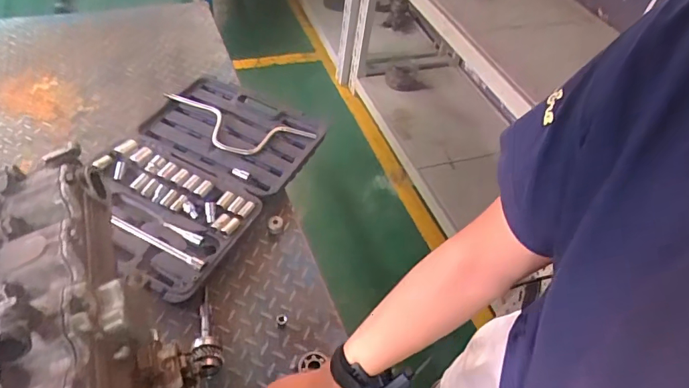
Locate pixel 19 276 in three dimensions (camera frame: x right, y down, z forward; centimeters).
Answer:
(-34.0, 8.6, 48.7)

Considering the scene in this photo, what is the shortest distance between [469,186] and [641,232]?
1.857m

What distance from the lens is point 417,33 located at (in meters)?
2.685

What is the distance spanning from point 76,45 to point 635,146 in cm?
141.7

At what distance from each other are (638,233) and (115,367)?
45.4 cm

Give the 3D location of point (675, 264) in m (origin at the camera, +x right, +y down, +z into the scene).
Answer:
(0.178, 0.038, 0.251)

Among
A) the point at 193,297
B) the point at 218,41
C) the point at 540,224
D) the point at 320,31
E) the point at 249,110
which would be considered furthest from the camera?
the point at 320,31

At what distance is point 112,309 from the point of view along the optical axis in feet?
1.523

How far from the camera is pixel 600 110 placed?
0.291 metres

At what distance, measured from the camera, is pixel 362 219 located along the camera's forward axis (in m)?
2.024

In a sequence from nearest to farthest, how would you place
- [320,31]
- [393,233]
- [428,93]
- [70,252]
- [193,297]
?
1. [70,252]
2. [193,297]
3. [393,233]
4. [428,93]
5. [320,31]

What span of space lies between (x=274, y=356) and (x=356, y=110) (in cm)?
184.9

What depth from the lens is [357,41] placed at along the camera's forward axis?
2.359m

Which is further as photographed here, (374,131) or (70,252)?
(374,131)

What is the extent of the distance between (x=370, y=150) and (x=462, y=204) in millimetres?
552

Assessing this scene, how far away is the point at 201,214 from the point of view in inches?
37.28

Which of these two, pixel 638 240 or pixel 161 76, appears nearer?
pixel 638 240

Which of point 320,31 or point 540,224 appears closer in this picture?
point 540,224

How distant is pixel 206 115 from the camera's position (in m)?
1.159

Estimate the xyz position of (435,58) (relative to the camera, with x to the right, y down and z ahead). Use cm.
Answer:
(50.7, -75.8, 260.6)

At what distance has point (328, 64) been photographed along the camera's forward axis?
263.3 cm

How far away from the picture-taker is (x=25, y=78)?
1248 mm

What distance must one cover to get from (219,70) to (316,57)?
1478mm
